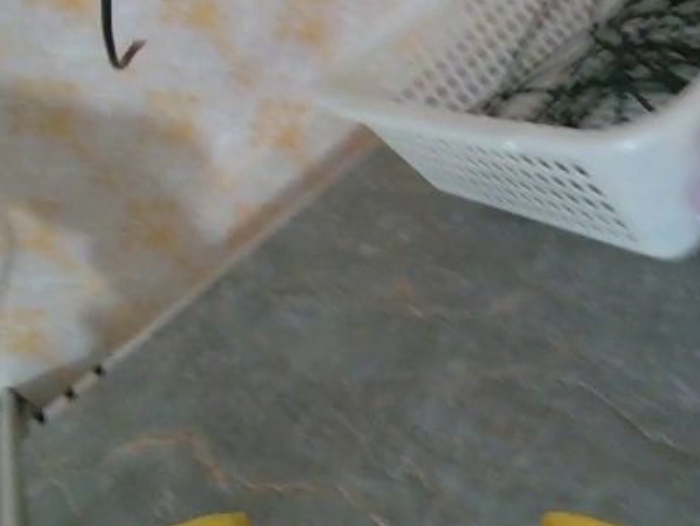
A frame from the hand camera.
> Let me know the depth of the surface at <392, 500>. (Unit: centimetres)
It's about 30.5 centimetres away.
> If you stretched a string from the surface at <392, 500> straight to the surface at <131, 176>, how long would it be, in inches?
Roughly 15.0 inches.
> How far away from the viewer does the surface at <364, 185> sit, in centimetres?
I'd say 52.4 centimetres.
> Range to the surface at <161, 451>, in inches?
It's roughly 16.6 inches from the lens.
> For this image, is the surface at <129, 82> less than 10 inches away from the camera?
no
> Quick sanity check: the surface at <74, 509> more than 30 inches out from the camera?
no
